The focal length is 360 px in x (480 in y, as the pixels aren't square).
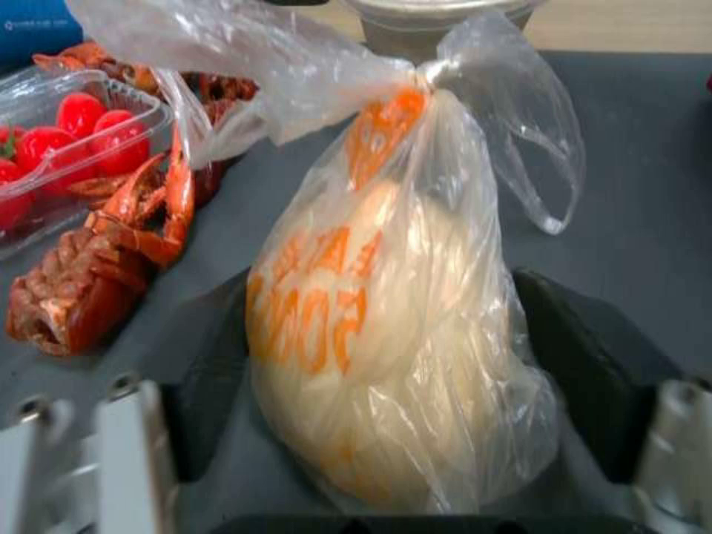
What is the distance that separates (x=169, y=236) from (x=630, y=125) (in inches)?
11.66

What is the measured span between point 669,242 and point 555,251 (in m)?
0.056

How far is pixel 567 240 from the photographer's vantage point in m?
0.174

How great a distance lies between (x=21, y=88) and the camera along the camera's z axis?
0.280 metres

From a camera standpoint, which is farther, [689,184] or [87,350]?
[689,184]

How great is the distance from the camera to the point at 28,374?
0.136 metres

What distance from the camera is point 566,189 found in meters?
0.202

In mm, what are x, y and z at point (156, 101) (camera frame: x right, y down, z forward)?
(-126, -76, 219)

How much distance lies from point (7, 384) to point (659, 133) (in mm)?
364

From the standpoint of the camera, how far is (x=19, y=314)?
124 millimetres

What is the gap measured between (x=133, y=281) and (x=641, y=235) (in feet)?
0.774

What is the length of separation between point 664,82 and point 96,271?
0.391 m

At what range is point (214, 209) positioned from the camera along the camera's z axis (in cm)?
20.0

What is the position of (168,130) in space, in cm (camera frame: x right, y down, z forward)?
(-11.4, -6.1, 21.2)

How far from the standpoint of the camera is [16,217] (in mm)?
172

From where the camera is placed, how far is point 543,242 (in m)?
0.174

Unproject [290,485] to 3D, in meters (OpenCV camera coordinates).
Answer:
(-0.021, 0.051, 0.109)

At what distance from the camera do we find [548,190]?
0.200m

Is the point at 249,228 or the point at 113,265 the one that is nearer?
the point at 113,265
